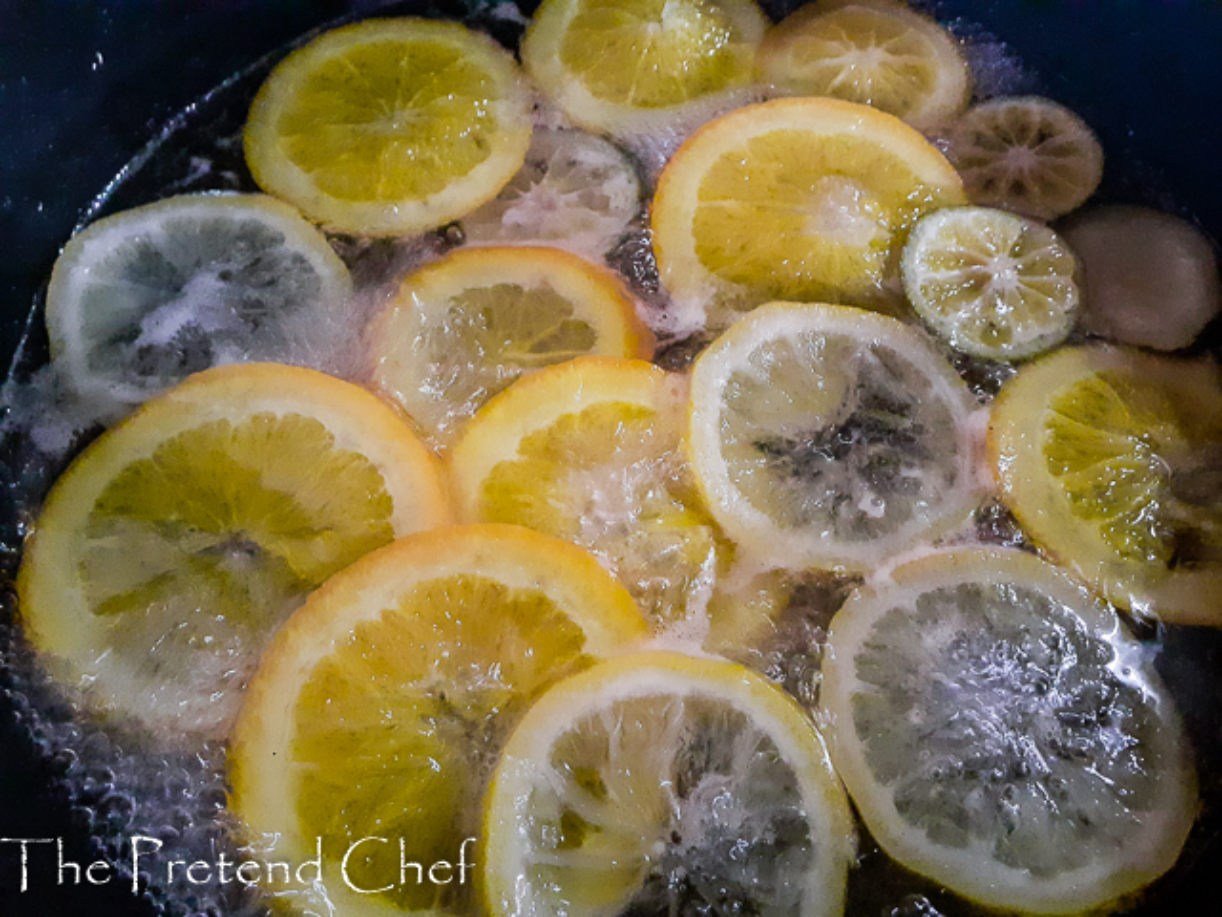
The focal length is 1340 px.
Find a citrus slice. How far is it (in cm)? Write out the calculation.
Location: (212, 532)
Endpoints: (44, 650), (388, 409)
Apparent size = sqrt((388 - 44)^2 + (650 - 409)^2) = 420 px
True size: about 7.0 cm
Distance = focal length * true size / apparent size = 1340 * 7.0 / 420 = 22.3 cm
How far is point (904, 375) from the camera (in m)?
0.240
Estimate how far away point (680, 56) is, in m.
0.287
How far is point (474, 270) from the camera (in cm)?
24.9
